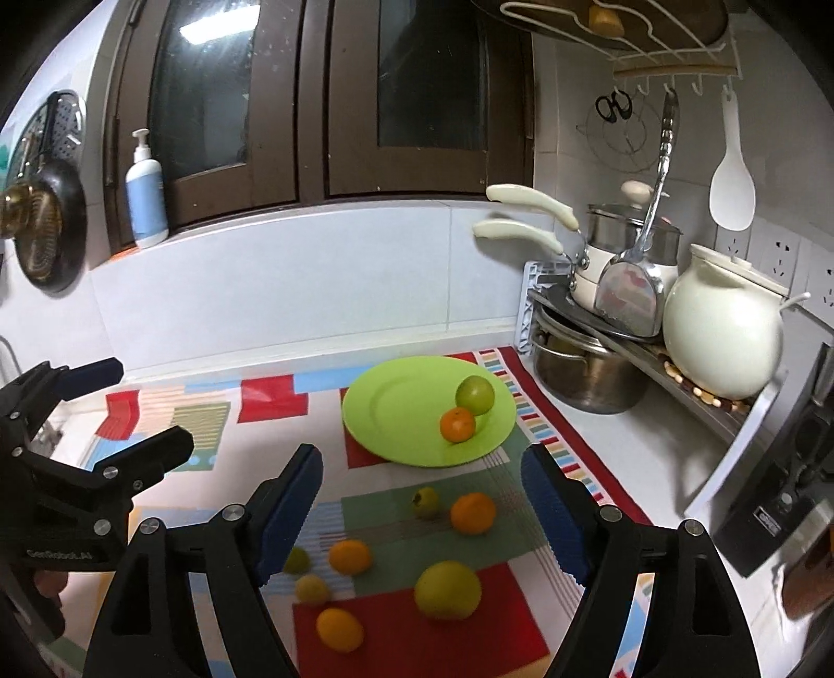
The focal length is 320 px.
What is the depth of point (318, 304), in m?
0.45
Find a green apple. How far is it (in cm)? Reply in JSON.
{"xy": [474, 396], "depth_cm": 38.8}
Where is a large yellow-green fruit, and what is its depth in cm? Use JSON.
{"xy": [448, 590], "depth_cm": 18.1}
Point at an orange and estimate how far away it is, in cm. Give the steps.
Location: (457, 424)
Edges: (440, 432), (474, 418)
Apparent size = √((474 − 440)² + (432 − 418)²) = 37 px
Real size ≈ 4.2 cm
Depth = focal length × real size / apparent size = 320 × 4.2 / 37 = 36.3 cm
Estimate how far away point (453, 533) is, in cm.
26.6
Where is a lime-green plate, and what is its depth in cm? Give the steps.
Location: (395, 413)
Edges: (341, 411), (516, 411)
Apparent size = 516 − 341 = 175 px
Real size ≈ 22.0 cm
Depth = focal length × real size / apparent size = 320 × 22.0 / 175 = 40.2 cm
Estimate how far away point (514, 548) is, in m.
0.25
